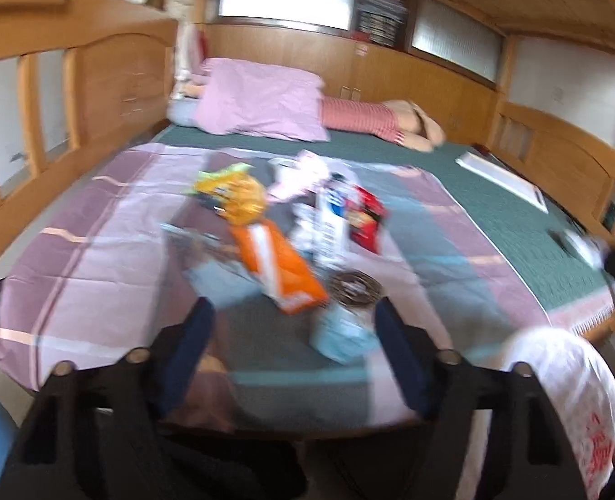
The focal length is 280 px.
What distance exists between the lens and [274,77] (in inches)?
38.85

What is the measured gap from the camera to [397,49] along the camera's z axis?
1323mm

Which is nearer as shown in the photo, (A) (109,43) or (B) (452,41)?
(A) (109,43)

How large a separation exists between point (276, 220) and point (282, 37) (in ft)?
4.140

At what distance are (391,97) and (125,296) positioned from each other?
5.426 feet

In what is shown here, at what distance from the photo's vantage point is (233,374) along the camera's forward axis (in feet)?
0.871

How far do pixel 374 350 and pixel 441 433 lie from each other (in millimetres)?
286

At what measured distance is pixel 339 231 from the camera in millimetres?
431

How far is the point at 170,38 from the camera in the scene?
0.753 meters

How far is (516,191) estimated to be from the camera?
101.6 cm

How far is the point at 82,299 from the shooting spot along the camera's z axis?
275mm

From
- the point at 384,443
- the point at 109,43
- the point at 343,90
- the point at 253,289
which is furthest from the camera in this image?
the point at 343,90

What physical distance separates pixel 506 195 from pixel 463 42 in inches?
46.18

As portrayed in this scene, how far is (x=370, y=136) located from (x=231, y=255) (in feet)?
3.384

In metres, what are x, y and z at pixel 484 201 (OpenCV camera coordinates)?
(0.607, -0.152, 0.804)

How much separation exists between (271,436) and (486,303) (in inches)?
15.56

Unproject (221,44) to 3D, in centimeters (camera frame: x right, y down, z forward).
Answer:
(-45.0, -109.3, 114.1)

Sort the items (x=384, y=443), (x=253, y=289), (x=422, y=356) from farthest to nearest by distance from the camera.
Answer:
(x=253, y=289) → (x=384, y=443) → (x=422, y=356)

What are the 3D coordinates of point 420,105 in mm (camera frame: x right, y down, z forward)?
(716, -880, 1462)

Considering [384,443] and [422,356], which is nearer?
[422,356]

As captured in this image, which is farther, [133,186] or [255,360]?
[133,186]

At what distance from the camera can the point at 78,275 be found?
11.82 inches

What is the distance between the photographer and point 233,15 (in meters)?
1.098
